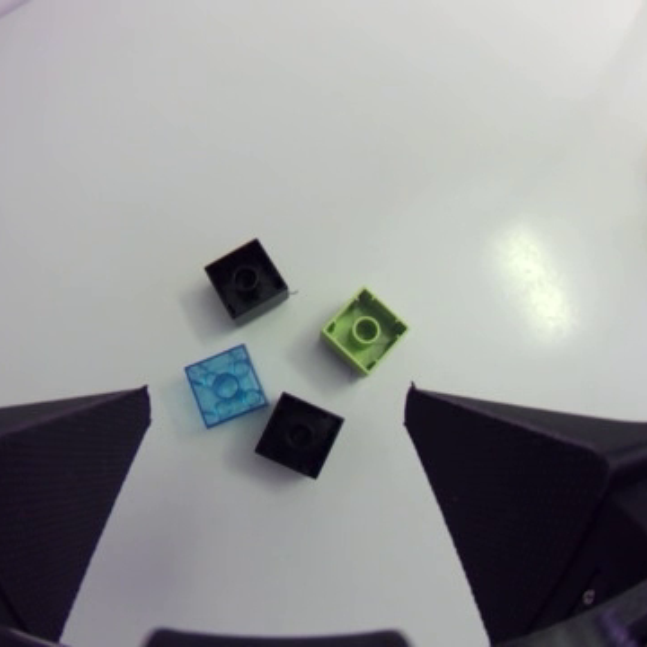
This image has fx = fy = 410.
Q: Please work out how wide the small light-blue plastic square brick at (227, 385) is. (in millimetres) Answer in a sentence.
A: The small light-blue plastic square brick at (227, 385) has a width of 32 millimetres.
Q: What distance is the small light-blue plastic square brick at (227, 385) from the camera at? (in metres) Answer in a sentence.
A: The small light-blue plastic square brick at (227, 385) lies at roughly 0.188 metres from the camera.
